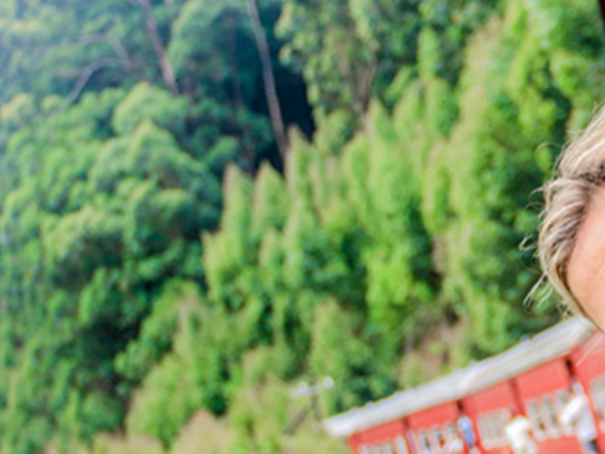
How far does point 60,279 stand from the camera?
2909cm

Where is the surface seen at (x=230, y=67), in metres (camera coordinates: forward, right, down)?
(35.25, -2.59, -6.00)

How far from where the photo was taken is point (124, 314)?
29671 millimetres

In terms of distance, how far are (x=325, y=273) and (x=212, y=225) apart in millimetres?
6389

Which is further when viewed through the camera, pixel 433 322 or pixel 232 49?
pixel 232 49

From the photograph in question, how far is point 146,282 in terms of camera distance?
30439 millimetres

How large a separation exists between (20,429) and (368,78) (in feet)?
49.5

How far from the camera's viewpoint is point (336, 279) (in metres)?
26.3

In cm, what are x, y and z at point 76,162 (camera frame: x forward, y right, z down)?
(3183, -741, -210)

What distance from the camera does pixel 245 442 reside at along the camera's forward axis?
22.1 metres

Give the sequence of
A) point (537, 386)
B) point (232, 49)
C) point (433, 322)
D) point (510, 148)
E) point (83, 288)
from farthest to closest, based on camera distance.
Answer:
point (232, 49) → point (83, 288) → point (433, 322) → point (510, 148) → point (537, 386)

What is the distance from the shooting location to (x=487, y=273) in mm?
18879

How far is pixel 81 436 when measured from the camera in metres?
23.8

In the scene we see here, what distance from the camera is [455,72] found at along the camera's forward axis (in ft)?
78.6

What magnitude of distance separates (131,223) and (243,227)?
140 inches

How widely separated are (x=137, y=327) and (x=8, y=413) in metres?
9.85

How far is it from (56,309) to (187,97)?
10.3m

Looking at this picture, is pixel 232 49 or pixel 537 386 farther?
pixel 232 49

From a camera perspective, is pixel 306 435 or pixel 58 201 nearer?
pixel 306 435

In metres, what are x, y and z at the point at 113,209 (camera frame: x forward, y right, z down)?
(30.41, -5.95, -0.53)

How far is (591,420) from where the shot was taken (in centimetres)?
951

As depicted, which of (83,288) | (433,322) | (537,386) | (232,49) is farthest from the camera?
(232,49)

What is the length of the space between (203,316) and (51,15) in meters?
14.7
